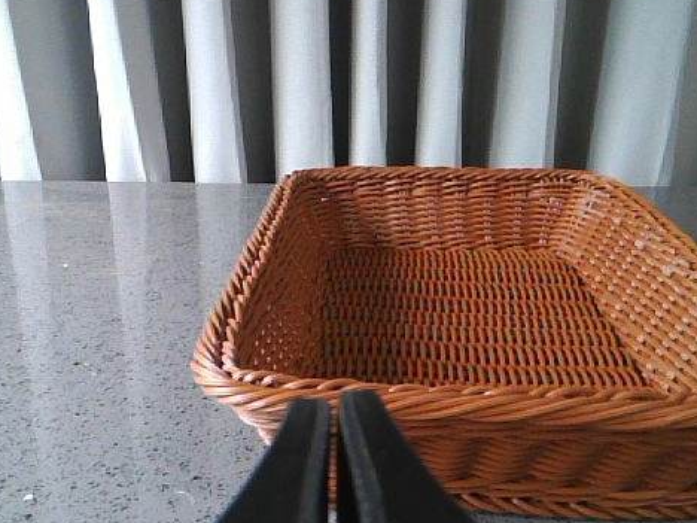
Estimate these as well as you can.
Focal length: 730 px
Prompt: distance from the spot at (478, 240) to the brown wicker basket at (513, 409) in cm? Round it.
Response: 31

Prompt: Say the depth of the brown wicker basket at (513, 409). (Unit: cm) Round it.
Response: 25

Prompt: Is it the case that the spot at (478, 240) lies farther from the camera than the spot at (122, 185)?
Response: No.

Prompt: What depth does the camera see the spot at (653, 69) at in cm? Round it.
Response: 71

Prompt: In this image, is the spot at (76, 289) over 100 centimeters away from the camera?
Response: No.

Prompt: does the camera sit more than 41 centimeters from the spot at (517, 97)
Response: Yes.

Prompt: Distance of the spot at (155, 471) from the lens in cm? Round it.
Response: 32

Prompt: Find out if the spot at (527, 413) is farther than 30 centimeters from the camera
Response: No.

